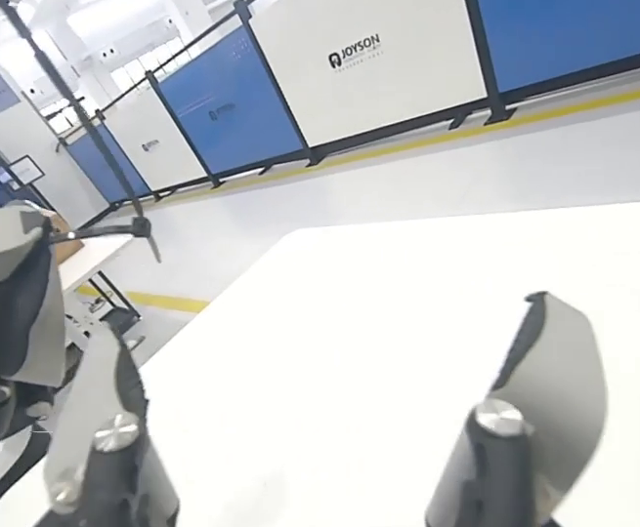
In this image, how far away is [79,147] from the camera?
14.560ft

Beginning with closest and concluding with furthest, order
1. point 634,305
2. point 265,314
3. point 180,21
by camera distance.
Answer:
point 634,305 → point 265,314 → point 180,21

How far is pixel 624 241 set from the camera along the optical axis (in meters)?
0.39

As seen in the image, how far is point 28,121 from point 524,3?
432.2 cm

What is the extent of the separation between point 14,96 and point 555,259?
17.151 feet

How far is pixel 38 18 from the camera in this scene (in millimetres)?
5333

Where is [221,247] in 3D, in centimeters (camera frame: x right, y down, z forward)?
(-55.1, -7.4, 258.3)

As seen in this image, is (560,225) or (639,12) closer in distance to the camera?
(560,225)

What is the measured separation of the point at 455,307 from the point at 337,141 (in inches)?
106.96

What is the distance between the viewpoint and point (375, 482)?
0.30 metres

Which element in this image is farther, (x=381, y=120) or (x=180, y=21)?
(x=180, y=21)

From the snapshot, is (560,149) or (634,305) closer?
(634,305)

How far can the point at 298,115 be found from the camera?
119.53 inches

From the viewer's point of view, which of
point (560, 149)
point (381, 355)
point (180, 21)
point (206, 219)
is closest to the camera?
point (381, 355)

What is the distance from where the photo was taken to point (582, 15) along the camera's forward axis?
2003 millimetres

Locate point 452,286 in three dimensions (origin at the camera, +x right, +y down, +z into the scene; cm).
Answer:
(13.6, 2.6, 44.4)

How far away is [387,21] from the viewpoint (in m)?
2.41

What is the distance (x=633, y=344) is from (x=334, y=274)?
0.33m

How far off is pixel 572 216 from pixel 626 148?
5.038 ft

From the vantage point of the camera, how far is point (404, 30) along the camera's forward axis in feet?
7.86

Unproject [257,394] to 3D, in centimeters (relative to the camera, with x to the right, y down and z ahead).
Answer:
(-6.0, 13.6, 43.6)

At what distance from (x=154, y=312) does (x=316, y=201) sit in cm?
106.7

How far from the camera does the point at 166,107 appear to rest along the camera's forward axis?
3.56 meters
